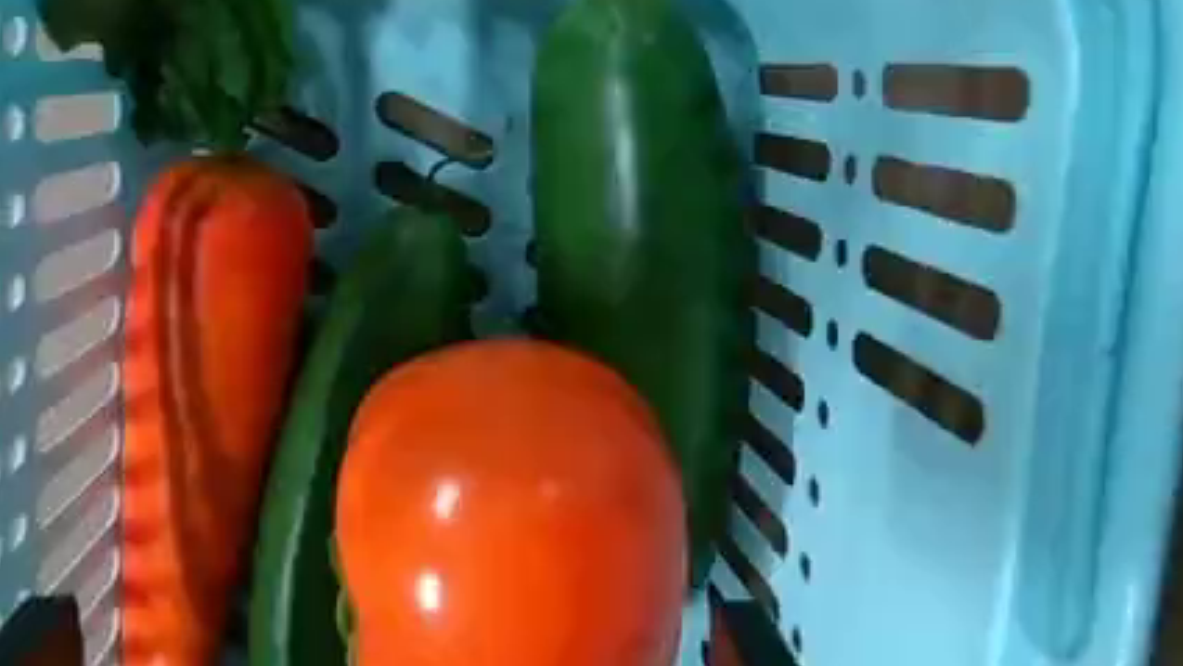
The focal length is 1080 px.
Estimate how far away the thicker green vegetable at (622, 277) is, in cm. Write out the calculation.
Actual size ≈ 5.1 cm
Endpoints: (535, 277), (750, 277)
Apparent size = 750 - 535 = 215 px
Depth = focal length · actual size / apparent size = 1080 · 5.1 / 215 = 25.6 cm
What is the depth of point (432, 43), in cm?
27.5
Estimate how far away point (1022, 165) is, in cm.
15.7
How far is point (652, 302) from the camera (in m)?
0.248
